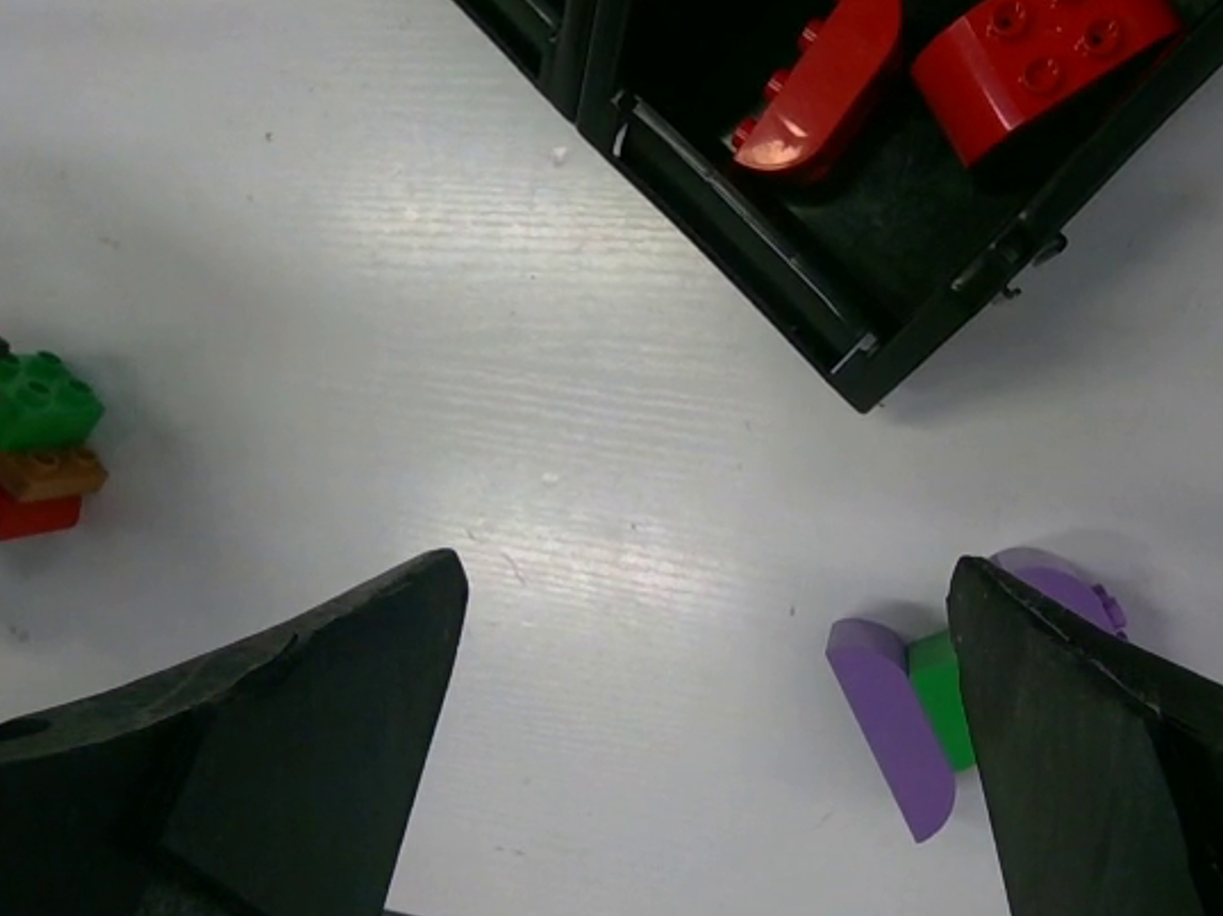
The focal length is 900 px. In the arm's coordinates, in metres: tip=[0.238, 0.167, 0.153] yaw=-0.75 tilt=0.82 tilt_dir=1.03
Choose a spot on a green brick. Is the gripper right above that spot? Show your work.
Green brick: pixel (46, 407)
Going straight down, the gripper lands at: (816, 492)
Offset right in the picture ≈ -0.271 m
Offset up in the picture ≈ 0.027 m
Picture right, in the arm's axes = (cos(yaw), sin(yaw)) = (cos(-0.75), sin(-0.75)) = (0.732, -0.682)
Picture up, in the arm's axes = (-sin(yaw), cos(yaw)) = (0.682, 0.732)
Move = offset right × picture right + offset up × picture up = -0.271 × (0.732, -0.682) + 0.027 × (0.682, 0.732) = (-0.180, 0.205) m
New position = tip + move = (0.238, 0.167) + (-0.180, 0.205) = (0.058, 0.372) m
Length of the move = √((-0.180)² + 0.205²) = 0.273 m
Lined up (within 0.02 m)? 0.273 ≥ 0.02, so no
